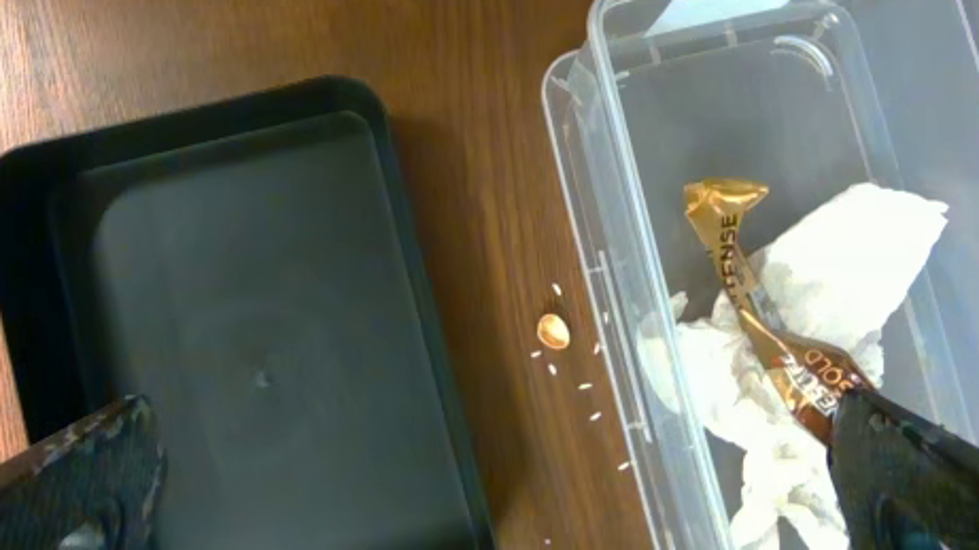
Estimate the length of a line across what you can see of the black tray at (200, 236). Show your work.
True span ≈ 19.1 cm
Edge pixels: (24, 409), (434, 315)
Span in the image = √((434 − 24)² + (409 − 315)²) = 421 px
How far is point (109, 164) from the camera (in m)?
0.348
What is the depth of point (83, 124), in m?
0.353
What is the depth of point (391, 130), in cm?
37.2
